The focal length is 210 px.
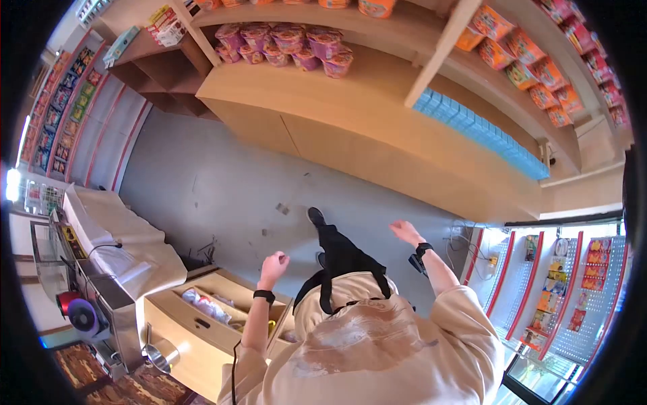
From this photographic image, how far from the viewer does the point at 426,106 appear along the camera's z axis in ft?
2.292

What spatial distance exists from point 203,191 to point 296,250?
0.894 metres

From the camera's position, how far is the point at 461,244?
1358 millimetres

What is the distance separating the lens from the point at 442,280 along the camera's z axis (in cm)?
42.9

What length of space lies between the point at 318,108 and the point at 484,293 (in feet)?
5.864

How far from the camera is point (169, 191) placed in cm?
155.5

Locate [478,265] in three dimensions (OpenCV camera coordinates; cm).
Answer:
(117.8, 52.3, 119.0)

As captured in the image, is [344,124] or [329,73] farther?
[344,124]

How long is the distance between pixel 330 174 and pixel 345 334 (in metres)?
1.106

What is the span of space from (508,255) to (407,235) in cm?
106.5

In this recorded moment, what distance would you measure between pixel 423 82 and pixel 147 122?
2.665 m

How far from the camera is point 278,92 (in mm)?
852

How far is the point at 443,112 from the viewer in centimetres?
67.4

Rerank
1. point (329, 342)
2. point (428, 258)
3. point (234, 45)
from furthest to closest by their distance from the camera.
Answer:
1. point (234, 45)
2. point (428, 258)
3. point (329, 342)

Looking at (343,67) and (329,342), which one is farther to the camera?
(343,67)

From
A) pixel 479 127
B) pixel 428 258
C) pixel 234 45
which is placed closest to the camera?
pixel 428 258

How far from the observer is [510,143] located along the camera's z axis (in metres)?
0.598

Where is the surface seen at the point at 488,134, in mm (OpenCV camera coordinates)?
(688, -259, 635)

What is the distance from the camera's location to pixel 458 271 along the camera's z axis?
1.340 m

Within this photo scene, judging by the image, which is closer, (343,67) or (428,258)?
(428,258)

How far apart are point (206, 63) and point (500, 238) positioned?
7.661 feet

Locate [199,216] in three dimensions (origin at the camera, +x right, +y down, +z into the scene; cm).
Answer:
(-101.0, 16.5, 148.7)

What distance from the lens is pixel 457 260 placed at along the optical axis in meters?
1.371
